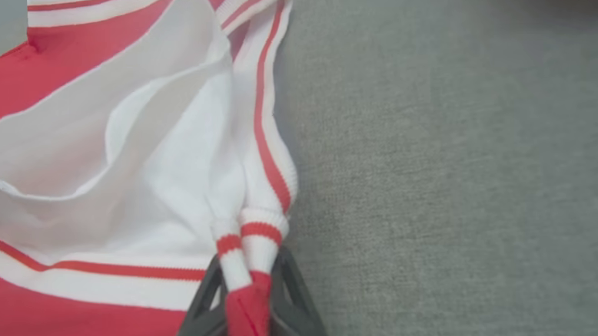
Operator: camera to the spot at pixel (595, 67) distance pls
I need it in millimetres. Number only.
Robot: 140
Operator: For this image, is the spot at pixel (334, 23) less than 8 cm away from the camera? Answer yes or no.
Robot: no
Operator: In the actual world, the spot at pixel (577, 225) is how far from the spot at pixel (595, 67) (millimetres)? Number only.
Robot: 59
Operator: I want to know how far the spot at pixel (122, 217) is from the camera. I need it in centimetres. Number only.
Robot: 13.4
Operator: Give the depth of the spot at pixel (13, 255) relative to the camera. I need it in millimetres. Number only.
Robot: 146
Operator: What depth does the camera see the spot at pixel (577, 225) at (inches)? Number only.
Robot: 4.4
